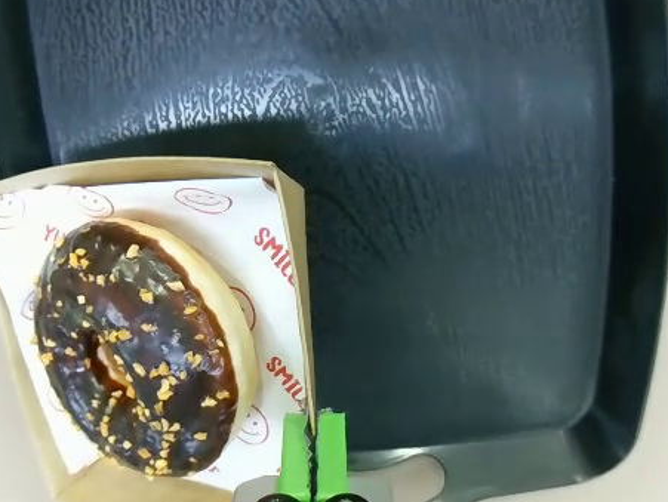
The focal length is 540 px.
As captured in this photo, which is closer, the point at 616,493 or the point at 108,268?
the point at 108,268

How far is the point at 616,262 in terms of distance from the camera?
0.753 feet

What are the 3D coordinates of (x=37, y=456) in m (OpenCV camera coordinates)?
(-0.184, 0.125, 0.280)

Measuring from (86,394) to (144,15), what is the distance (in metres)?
0.152

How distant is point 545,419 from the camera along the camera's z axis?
0.259m

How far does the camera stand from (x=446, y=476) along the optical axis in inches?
10.06

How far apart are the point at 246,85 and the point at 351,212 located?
0.069m

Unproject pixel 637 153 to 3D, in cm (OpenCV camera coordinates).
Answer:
(13.2, -4.5, 20.6)

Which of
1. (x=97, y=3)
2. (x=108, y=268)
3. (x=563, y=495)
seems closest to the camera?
(x=108, y=268)

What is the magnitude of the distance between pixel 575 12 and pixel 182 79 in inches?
6.61

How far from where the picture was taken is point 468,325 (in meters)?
0.242

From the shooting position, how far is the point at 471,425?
260 millimetres

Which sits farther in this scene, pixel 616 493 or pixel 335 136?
pixel 616 493

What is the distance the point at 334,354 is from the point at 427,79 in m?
0.129

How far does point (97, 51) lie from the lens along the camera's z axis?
0.204m

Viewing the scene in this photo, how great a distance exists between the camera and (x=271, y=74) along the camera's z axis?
209 millimetres

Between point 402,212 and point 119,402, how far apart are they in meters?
0.135

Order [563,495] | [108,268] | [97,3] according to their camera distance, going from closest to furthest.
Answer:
[108,268] < [97,3] < [563,495]

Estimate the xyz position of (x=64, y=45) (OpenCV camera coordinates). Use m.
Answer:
(-0.116, -0.093, 0.203)

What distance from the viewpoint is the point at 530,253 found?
23.1cm

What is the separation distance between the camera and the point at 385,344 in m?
0.245

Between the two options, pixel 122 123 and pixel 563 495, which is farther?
pixel 563 495

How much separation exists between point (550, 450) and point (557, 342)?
0.061m
